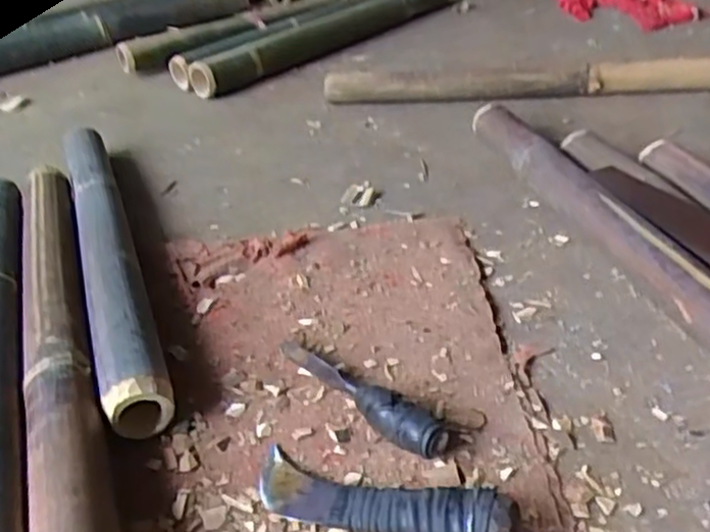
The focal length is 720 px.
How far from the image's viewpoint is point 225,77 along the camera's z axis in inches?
54.00

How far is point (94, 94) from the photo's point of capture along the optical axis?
135.5 centimetres

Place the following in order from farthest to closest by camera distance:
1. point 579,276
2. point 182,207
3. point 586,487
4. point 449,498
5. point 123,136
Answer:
point 123,136 → point 182,207 → point 579,276 → point 586,487 → point 449,498

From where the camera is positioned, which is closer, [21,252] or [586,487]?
[586,487]

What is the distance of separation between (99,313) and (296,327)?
18.9cm

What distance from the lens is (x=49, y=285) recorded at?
722 mm

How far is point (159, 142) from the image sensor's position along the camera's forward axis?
1189mm

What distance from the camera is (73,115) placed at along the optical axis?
1277mm

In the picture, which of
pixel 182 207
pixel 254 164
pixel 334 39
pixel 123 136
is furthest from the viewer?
pixel 334 39

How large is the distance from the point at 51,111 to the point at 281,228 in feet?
2.185

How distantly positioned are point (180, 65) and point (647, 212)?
2.973 feet

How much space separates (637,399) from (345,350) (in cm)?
26.6

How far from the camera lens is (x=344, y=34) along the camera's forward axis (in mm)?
1482

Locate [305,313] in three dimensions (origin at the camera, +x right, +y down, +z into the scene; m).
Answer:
(-0.051, 0.049, 0.747)

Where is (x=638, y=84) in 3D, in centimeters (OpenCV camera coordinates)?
(42.5, -27.3, 108.1)

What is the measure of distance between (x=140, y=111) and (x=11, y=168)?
0.250m

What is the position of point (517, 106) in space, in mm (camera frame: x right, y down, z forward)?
(246, -242, 1090)

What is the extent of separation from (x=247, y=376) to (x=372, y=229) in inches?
10.67

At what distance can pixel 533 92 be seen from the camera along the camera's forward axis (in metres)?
1.127

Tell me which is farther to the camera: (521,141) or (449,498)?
(521,141)

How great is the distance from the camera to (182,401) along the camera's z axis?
64.3cm

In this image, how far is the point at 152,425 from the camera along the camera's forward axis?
60.7 cm

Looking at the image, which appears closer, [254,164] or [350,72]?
[254,164]
